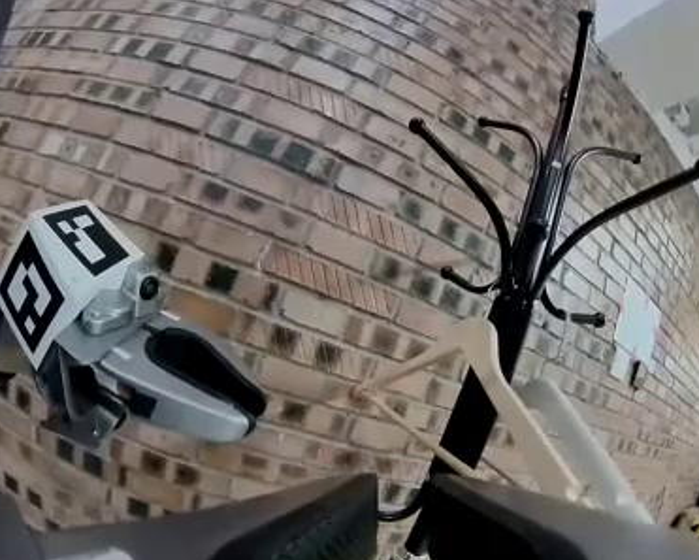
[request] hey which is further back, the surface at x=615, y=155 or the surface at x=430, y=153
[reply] surface at x=430, y=153
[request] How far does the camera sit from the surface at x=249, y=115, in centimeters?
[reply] 49.7
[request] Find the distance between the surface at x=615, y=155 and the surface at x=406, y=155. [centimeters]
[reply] 37.0
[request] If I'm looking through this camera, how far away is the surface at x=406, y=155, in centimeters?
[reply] 53.6
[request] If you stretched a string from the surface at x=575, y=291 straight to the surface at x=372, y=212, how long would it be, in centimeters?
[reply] 54.5
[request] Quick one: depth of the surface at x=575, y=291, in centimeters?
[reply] 58.7
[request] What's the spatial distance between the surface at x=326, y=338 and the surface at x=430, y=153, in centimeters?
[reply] 40.8
